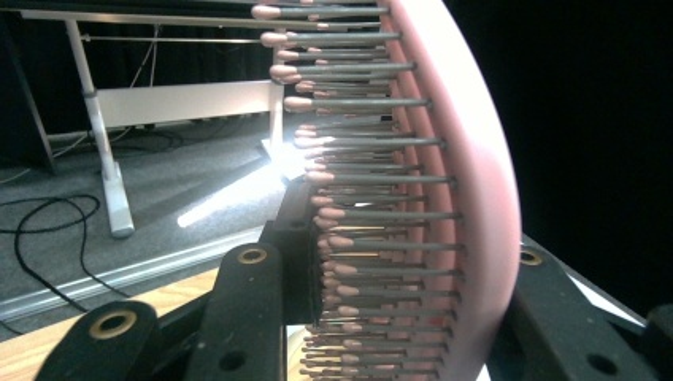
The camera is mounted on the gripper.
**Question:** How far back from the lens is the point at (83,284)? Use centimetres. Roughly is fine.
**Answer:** 105 cm

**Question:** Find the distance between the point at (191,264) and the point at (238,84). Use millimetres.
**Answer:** 821 mm

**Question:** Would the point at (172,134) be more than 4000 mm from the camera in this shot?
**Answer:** no

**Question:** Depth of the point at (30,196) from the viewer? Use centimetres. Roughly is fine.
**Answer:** 133 cm

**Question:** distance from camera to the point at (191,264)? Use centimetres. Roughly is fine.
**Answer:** 118 cm

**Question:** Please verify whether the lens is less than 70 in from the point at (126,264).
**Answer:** yes

